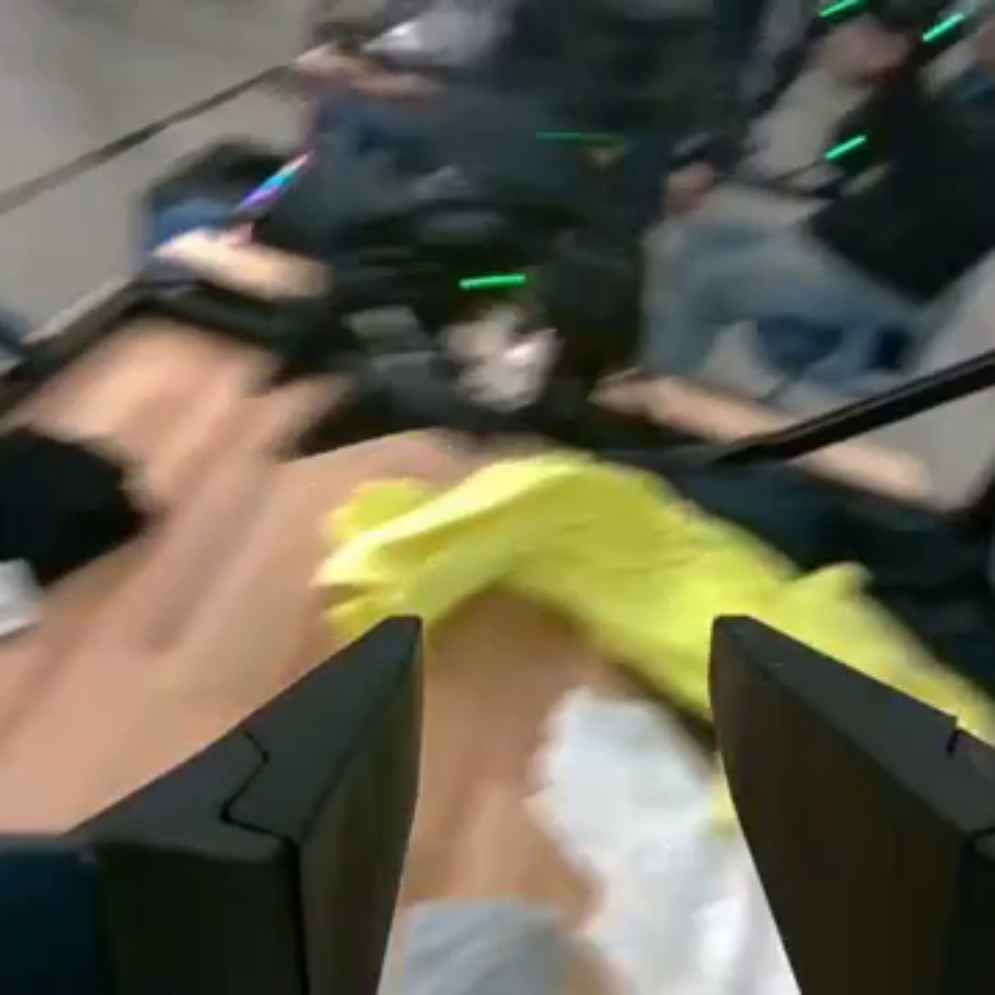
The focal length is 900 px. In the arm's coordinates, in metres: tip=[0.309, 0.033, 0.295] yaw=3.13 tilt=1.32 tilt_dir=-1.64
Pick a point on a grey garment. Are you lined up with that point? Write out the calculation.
Grey garment: pixel (482, 949)
Spot straight below the gripper: below the image
Error right in the image ≈ 0.056 m
Error up in the image ≈ 0.139 m
Image right, in the arm's axes = (cos(yaw), sin(yaw)) = (cos(3.13), sin(3.13)) = (-1.000, 0.012)
Image up, in the arm's axes = (-sin(yaw), cos(yaw)) = (-0.012, -1.000)
Move = error right × image right + error up × image up = 0.056 × (-1.000, 0.012) + 0.139 × (-0.012, -1.000) = (-0.058, -0.138) m
Target = tip + move = (0.309, 0.033) + (-0.058, -0.138) = (0.251, -0.105) m
Length of the move = √((-0.058)² + (-0.138)²) = 0.150 m
Lined up (within 0.02 m)? 0.150 ≥ 0.02, so no
